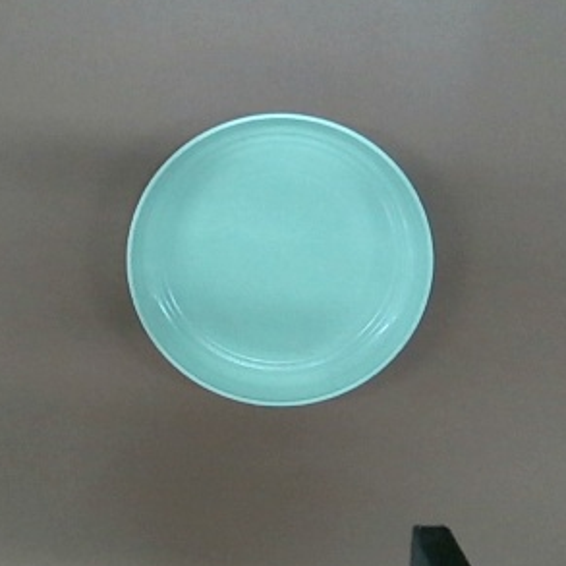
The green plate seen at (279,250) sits 50.1 cm from the camera.
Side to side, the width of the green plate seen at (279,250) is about 19.6 cm.
